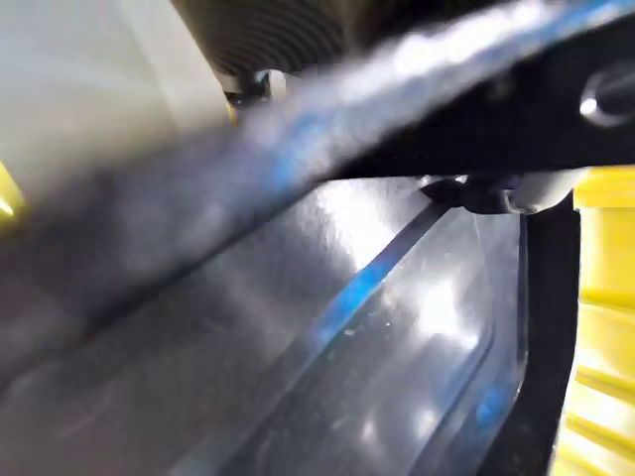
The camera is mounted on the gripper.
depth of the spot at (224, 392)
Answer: Looking through the camera, the spot at (224, 392) is about 7.0 cm away.
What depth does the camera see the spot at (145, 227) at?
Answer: In this image, the depth of the spot at (145, 227) is roughly 5.3 cm.
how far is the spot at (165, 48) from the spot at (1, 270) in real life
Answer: Between the spot at (1, 270) and the spot at (165, 48), the distance is 5.0 cm.
